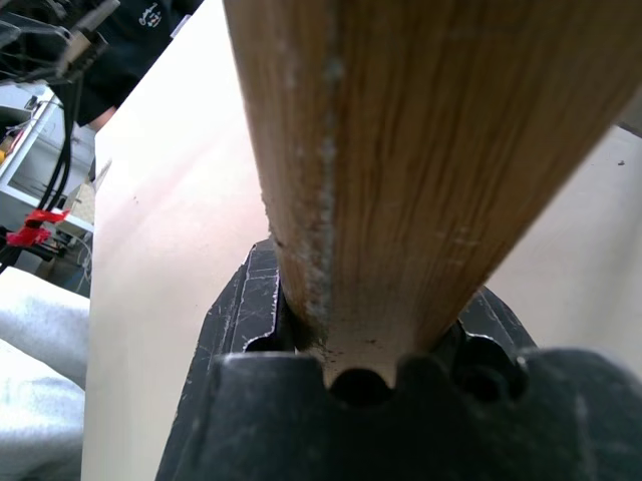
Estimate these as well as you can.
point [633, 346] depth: 9.8 cm
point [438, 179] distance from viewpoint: 5.3 cm
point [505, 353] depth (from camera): 6.3 cm
